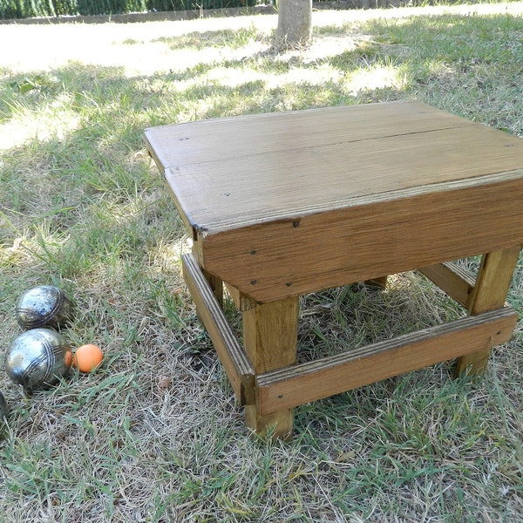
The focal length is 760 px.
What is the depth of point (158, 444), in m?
0.790
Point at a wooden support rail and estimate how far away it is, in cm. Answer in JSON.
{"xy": [382, 360], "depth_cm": 76.5}
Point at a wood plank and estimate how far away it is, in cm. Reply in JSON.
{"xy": [291, 132], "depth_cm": 82.5}
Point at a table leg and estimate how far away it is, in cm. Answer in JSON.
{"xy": [270, 355], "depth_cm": 72.4}
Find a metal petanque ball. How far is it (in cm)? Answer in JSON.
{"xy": [38, 358], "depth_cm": 82.5}
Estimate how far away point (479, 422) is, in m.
0.799
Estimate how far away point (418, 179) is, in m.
0.697
